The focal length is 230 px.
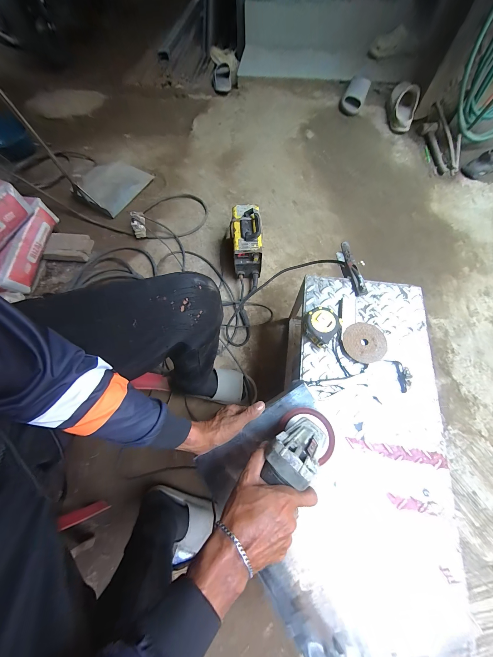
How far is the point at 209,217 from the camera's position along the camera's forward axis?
1086 mm

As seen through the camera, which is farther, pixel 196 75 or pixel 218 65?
pixel 196 75

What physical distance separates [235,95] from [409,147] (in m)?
1.02

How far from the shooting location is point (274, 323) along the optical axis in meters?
0.89

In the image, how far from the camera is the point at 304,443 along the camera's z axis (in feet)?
1.11

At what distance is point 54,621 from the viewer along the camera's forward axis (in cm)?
25.3

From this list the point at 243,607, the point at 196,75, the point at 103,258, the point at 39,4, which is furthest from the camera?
the point at 196,75

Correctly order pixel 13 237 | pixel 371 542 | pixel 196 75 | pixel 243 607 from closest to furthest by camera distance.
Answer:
pixel 371 542 < pixel 243 607 < pixel 13 237 < pixel 196 75

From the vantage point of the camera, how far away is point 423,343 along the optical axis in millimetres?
547

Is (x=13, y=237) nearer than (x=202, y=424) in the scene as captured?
No

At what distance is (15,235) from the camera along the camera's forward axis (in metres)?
0.79

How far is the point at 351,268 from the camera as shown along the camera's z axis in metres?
0.61

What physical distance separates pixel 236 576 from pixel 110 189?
143.5 centimetres

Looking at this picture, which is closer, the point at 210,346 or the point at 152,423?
the point at 152,423

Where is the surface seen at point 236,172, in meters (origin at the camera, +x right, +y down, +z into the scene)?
(-0.054, -0.824, 1.218)

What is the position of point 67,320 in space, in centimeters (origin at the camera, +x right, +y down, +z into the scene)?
(-24.5, -1.1, 31.4)

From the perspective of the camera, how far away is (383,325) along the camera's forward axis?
565mm

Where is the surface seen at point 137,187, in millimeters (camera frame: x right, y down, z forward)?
(-503, -651, 1065)

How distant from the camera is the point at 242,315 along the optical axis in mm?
888

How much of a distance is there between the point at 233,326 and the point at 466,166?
4.828ft

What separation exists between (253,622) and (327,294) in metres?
0.88

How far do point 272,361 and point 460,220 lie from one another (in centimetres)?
113.3

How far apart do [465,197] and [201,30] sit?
2.31 m
